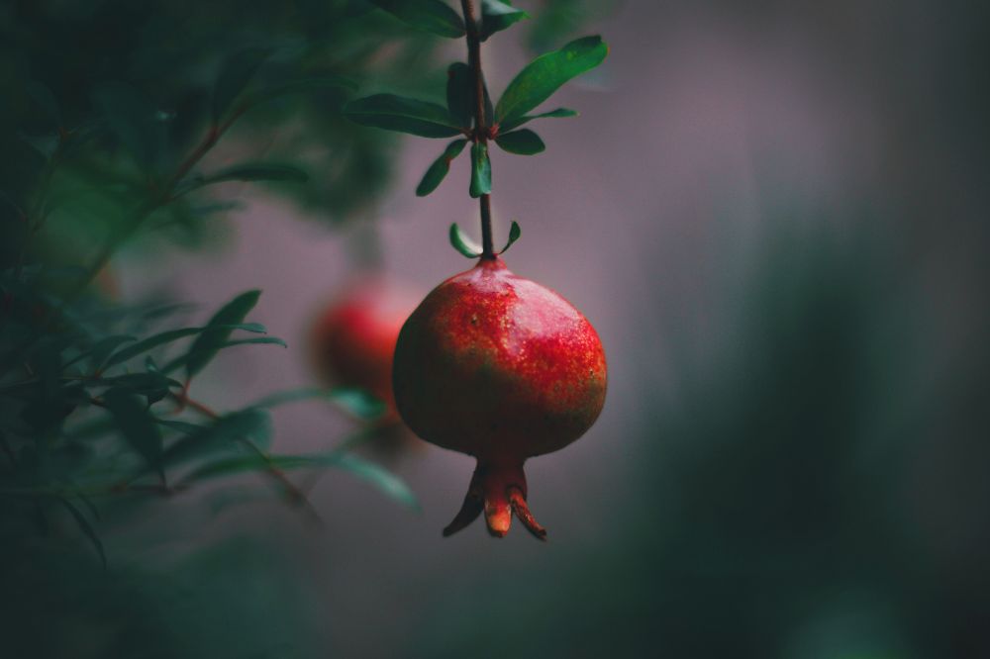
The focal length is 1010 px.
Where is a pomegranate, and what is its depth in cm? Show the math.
Position in the image: (498, 383)
Opposite edges: (490, 258), (506, 531)
Size in the image = √((506 - 490)² + (531 - 258)²) = 273 px
Real size ≈ 9.9 cm
Distance = focal length · real size / size in the image = 1010 · 9.9 / 273 = 36.6 cm
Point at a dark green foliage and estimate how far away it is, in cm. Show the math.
Position in the image: (403, 116)
Opposite edges: (345, 106), (460, 128)
Size in the image = √((460 - 345)² + (128 - 106)²) = 117 px
Real size ≈ 4.5 cm
Distance = focal length · real size / size in the image = 1010 · 4.5 / 117 = 38.8 cm
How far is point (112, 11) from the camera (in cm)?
46.7
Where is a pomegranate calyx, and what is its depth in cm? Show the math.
Position in the image: (496, 501)
Opposite edges: (461, 505), (525, 500)
Size in the image = √((525 - 461)² + (505 - 500)²) = 64 px
Real size ≈ 2.5 cm
Distance = focal length · real size / size in the image = 1010 · 2.5 / 64 = 39.5 cm
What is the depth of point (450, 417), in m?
0.359
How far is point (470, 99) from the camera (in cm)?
37.6
